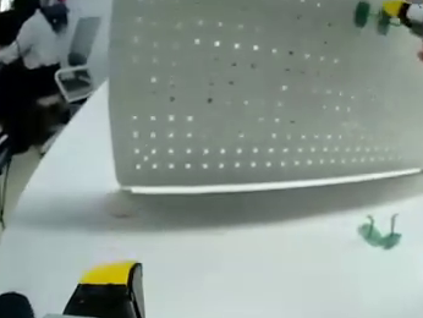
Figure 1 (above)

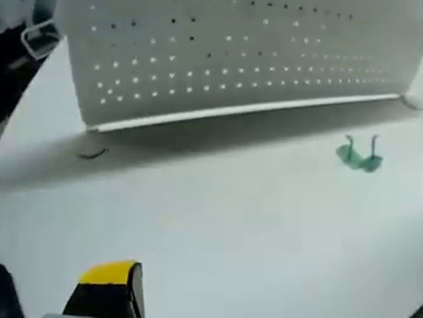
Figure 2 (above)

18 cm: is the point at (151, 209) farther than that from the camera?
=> Yes.
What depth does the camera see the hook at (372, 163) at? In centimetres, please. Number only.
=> 33.5
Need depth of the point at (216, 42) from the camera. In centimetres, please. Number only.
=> 32.8
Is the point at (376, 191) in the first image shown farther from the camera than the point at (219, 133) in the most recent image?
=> Yes.
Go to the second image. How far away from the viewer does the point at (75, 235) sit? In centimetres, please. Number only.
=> 25.2
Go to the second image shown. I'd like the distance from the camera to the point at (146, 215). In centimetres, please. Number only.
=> 27.6
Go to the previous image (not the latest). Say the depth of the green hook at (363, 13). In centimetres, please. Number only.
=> 29.5
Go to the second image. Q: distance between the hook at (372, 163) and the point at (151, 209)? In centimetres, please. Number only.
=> 31.4
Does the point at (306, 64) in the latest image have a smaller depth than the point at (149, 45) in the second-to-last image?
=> No.
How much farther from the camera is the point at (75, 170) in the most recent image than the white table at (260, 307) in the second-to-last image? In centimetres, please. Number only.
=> 6.9
